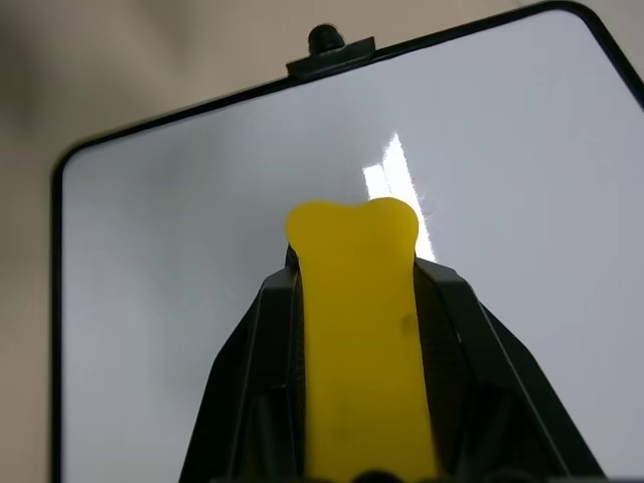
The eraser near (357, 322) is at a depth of 3.2 inches.
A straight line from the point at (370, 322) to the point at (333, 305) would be 0.3 inches long.
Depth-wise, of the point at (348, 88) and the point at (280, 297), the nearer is the point at (280, 297).
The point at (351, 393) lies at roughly 2.9 inches from the camera.
